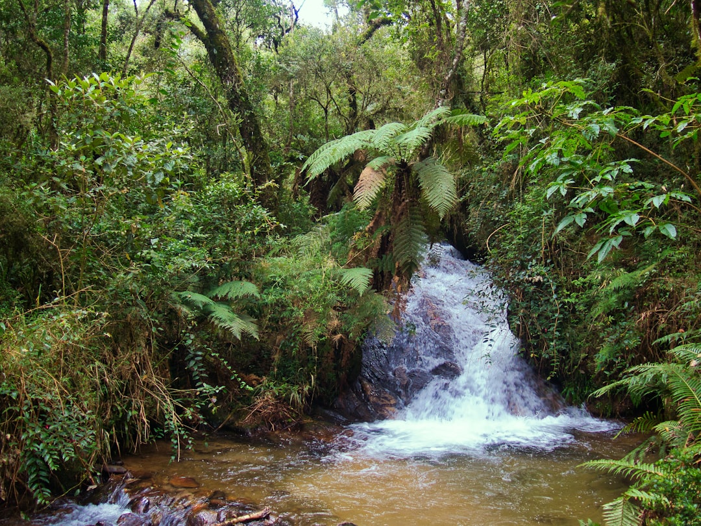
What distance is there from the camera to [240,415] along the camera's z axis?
6.12m

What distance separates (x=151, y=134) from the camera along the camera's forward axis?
697 centimetres

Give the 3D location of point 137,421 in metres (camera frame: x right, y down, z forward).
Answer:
(-2.20, 1.64, 4.82)

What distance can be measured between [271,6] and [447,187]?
9.20 m

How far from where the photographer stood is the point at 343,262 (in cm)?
667

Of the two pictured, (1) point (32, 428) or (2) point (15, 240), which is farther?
(2) point (15, 240)

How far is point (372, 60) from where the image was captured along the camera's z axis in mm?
11242

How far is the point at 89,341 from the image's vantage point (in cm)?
454

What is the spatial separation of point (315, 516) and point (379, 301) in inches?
112

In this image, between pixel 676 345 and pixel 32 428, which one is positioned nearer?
pixel 32 428

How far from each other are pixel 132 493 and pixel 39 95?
6.63 metres

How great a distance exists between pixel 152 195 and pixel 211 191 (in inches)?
54.9

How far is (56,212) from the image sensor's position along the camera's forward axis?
473cm

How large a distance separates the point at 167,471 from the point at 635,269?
5933 millimetres

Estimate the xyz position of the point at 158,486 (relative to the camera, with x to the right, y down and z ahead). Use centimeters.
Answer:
(-177, 206, 431)

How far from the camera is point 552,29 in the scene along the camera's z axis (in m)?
7.80

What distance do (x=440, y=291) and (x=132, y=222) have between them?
6.42 meters

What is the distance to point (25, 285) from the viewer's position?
17.1 ft

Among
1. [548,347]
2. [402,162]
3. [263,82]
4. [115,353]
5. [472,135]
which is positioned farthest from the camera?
[263,82]

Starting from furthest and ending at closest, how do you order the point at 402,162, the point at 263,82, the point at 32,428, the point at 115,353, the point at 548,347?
1. the point at 263,82
2. the point at 548,347
3. the point at 402,162
4. the point at 115,353
5. the point at 32,428

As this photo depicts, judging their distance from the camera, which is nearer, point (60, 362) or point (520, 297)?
point (60, 362)

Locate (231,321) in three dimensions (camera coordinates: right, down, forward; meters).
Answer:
(-1.41, 0.69, 5.53)

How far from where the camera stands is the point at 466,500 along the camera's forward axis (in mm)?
4242
